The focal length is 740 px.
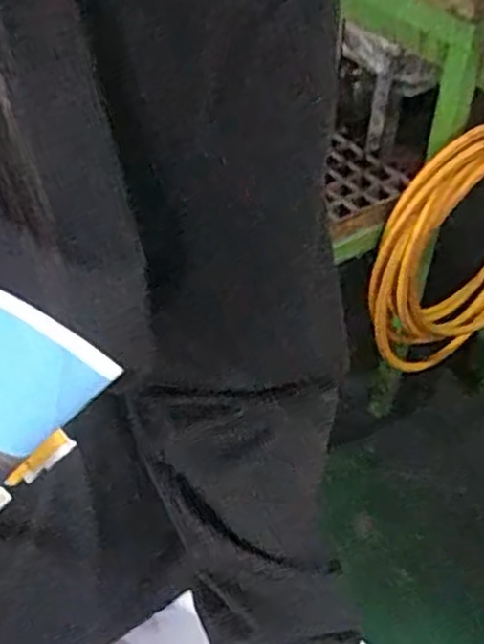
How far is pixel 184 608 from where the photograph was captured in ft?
1.615

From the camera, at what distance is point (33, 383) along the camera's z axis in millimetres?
181

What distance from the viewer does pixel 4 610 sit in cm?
35.2

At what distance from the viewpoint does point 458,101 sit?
41.19 inches

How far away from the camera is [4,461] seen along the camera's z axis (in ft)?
0.630
